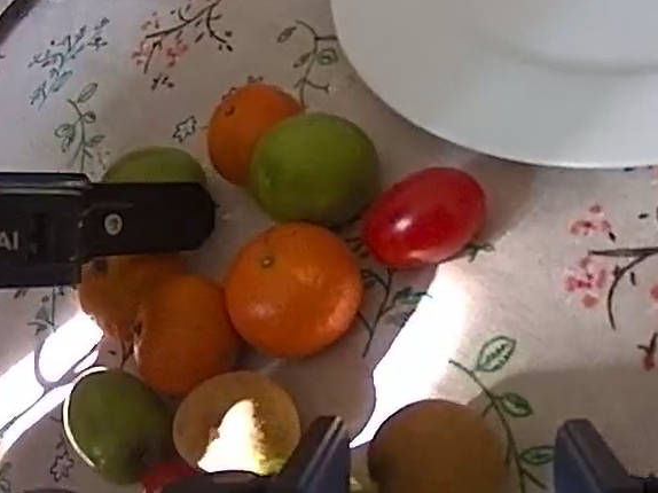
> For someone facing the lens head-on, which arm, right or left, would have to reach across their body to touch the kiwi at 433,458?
right
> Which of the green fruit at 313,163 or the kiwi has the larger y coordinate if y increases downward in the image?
the kiwi
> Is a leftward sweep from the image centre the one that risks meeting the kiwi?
no
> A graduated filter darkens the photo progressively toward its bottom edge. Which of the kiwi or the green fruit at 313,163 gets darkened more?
the kiwi
